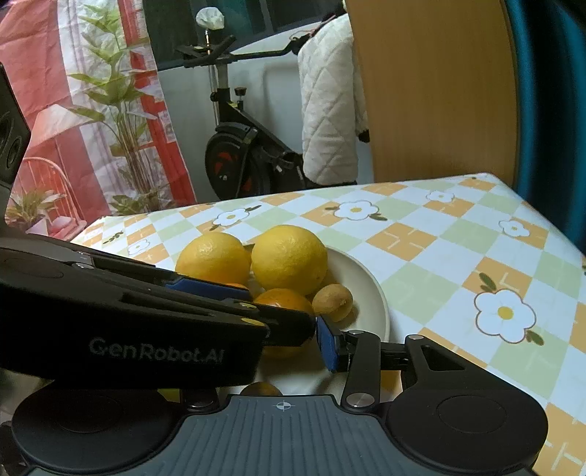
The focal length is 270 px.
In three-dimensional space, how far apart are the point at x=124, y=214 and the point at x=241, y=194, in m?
0.593 m.
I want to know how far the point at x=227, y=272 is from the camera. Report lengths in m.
0.204 m.
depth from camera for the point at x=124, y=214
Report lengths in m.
0.955 m.
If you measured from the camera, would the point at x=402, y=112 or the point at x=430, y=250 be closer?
The point at x=430, y=250.
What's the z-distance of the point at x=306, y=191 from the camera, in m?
0.417 m.
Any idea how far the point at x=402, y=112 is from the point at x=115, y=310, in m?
0.539 m.
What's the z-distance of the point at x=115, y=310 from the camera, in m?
0.047 m.
